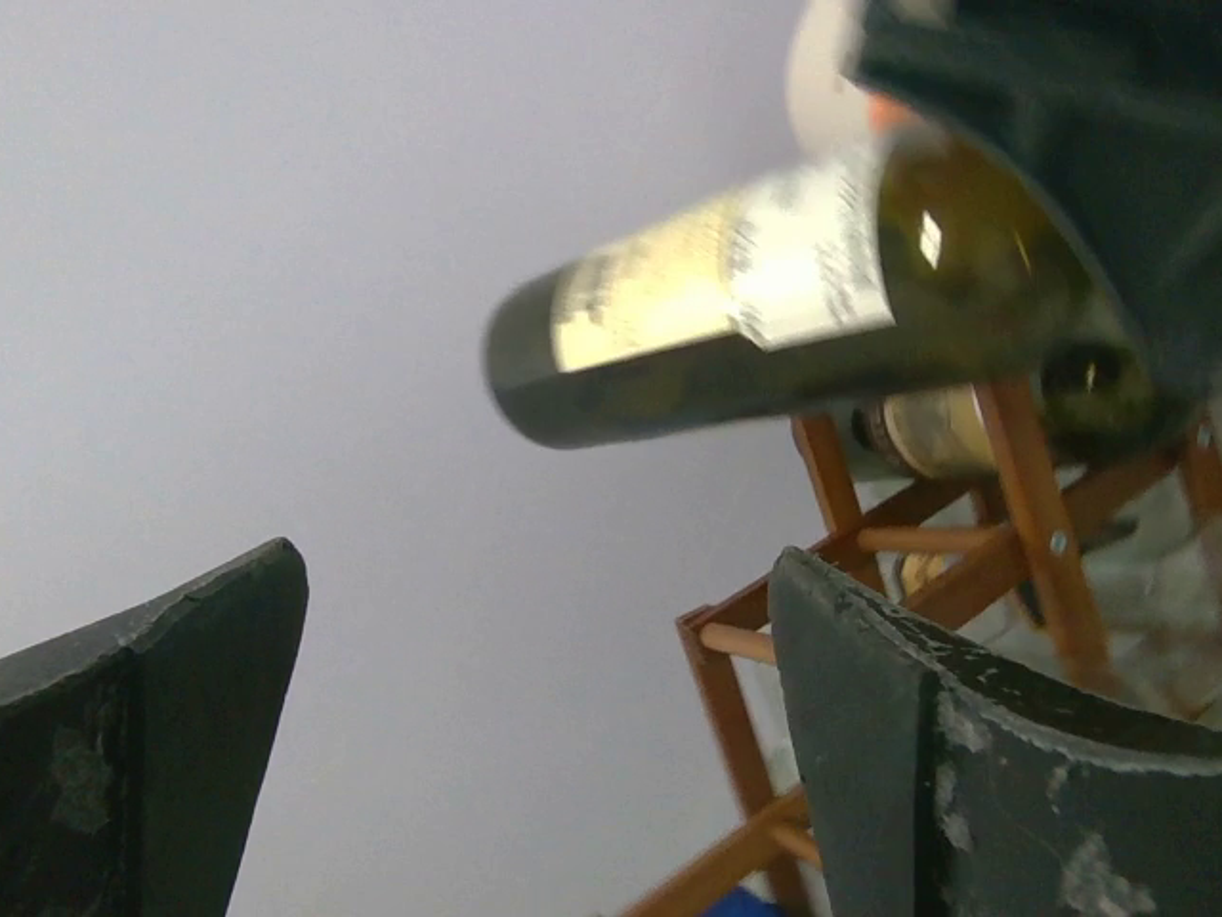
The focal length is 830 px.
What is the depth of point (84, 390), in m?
0.53
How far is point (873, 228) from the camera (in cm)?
20.8
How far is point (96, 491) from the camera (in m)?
0.54
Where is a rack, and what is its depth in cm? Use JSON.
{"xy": [1033, 514], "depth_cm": 32.9}
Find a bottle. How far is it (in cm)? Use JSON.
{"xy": [877, 276], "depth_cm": 20.9}
